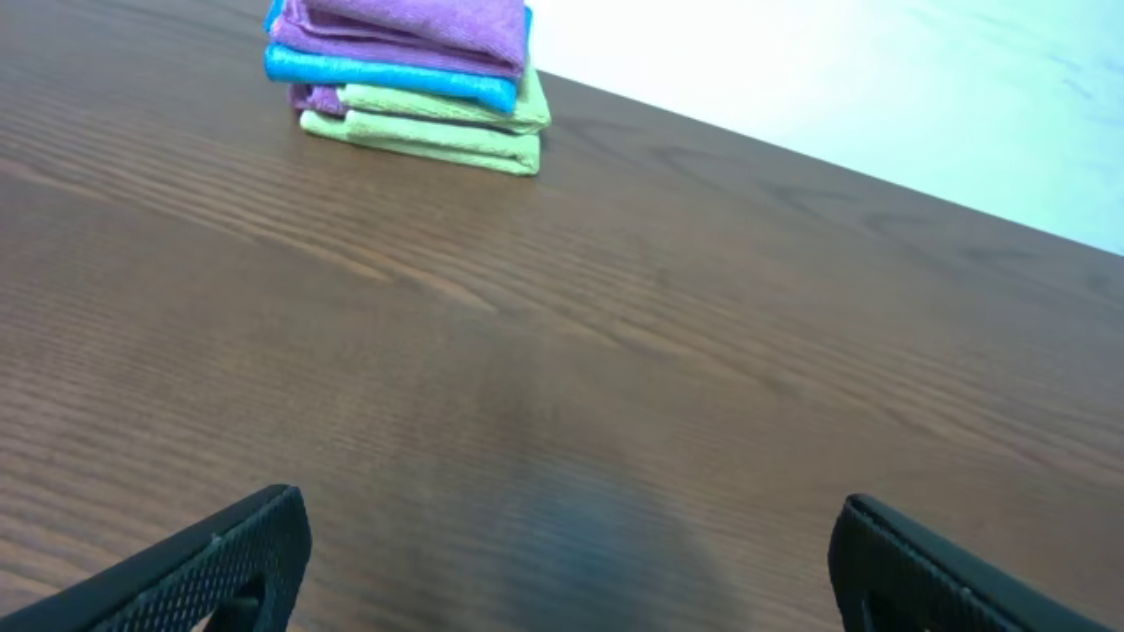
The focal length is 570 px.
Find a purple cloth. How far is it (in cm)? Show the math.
Position in the image: (462, 35)
Opposite edges: (273, 38), (524, 38)
Size in the image = 524 - 273 = 251 px
Physical size ≈ 15.6 cm
Distance = focal length · physical size / size in the image = 570 · 15.6 / 251 = 35.4 cm
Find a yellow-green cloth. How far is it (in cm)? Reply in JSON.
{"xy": [380, 99], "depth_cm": 37.0}
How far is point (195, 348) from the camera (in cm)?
25.9
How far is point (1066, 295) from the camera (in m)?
0.513
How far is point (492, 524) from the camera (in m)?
0.235
